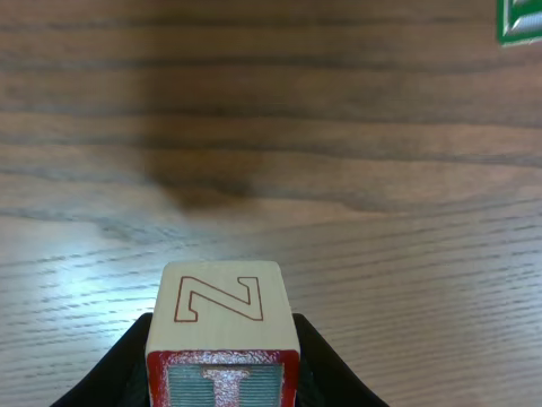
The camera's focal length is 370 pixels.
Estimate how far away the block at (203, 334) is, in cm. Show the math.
Physical size ~ 3.0 cm
Endpoints: (149, 334), (296, 334)
Apparent size = 296 - 149 = 147 px
Distance from the camera = focal length * physical size / apparent size = 370 * 3.0 / 147 = 7.6 cm
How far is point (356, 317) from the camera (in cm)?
15.6
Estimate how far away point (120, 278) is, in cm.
13.9
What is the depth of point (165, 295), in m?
0.083
